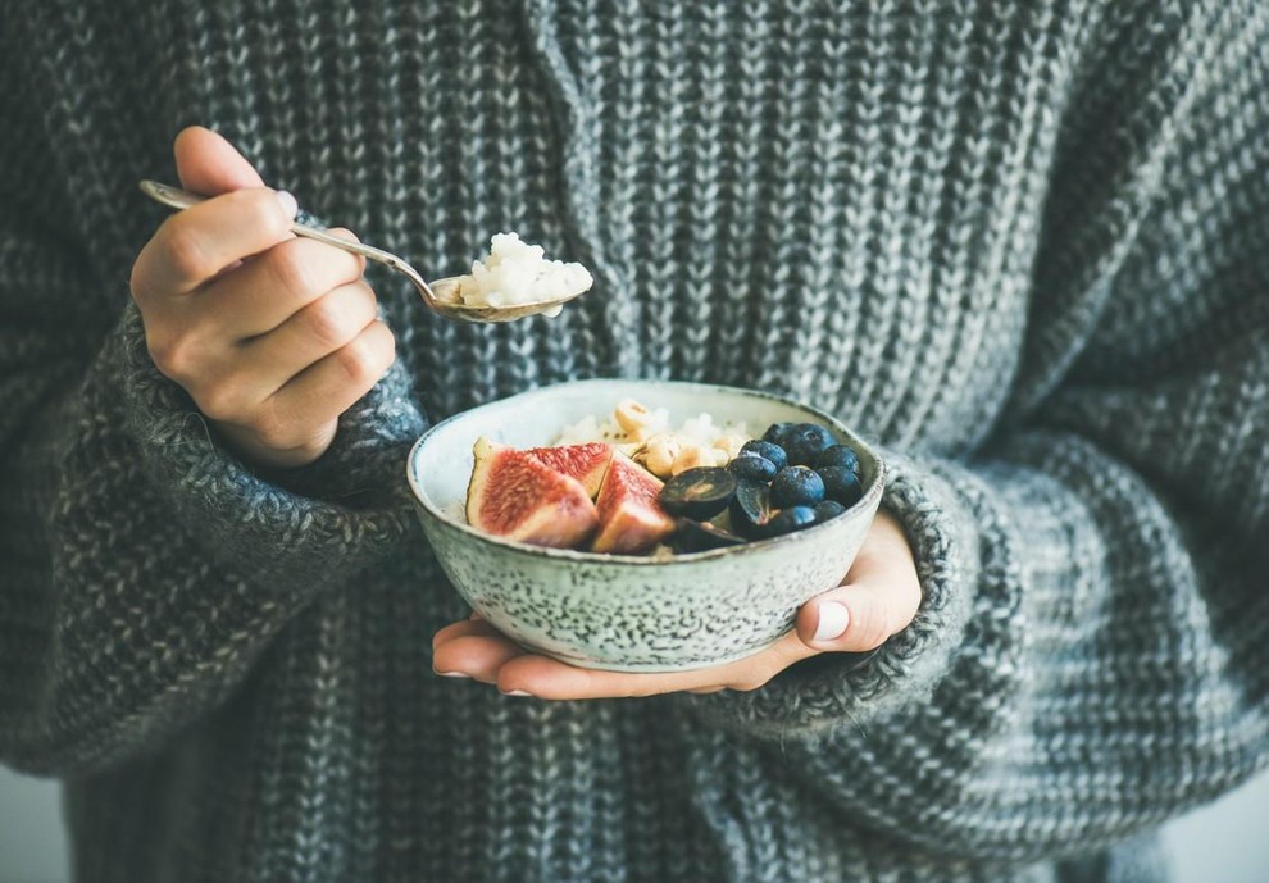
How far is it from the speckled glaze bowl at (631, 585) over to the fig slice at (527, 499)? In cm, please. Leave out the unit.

5.1

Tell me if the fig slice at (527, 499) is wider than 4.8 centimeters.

nope

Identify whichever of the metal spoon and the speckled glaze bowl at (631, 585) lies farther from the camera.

metal spoon

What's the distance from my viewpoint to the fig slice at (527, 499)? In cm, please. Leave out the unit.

43.5

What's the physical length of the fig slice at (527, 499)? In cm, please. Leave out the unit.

4.2

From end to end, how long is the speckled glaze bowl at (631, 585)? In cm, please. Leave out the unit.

13.1

